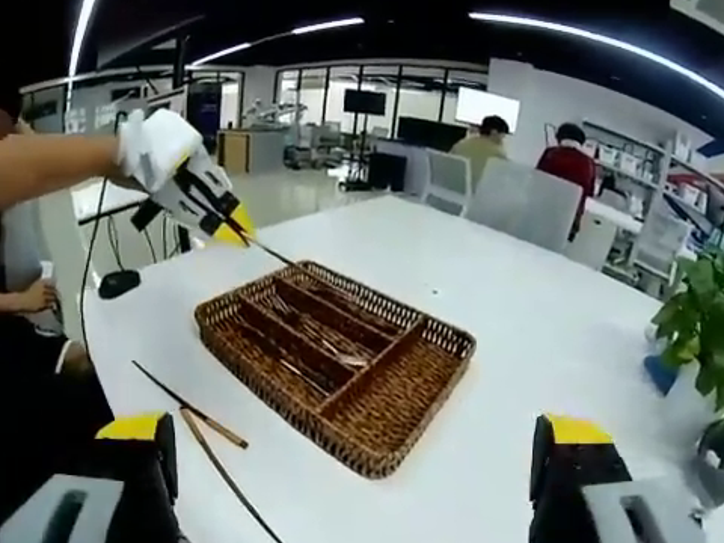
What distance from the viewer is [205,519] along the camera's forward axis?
0.666 feet

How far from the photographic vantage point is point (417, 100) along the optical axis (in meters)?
4.94

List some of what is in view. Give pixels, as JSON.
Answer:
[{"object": "tray", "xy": [417, 417]}]

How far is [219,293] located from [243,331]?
0.14 meters

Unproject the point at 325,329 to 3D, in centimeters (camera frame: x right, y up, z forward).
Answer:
(-5.8, -9.2, 49.5)

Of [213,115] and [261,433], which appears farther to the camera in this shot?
[213,115]

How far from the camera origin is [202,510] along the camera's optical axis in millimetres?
211

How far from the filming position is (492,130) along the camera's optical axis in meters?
2.17

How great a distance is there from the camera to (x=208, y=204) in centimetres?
32.8

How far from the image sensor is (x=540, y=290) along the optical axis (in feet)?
2.39

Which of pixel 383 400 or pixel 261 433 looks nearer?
pixel 261 433

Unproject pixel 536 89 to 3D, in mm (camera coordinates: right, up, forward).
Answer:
(2725, 2822, 3810)

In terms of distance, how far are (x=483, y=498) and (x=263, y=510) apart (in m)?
0.23

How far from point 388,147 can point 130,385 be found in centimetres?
459.7

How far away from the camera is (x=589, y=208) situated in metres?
2.22

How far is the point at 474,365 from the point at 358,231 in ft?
1.82

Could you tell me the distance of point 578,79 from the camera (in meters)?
3.37

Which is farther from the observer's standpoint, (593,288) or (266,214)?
(266,214)
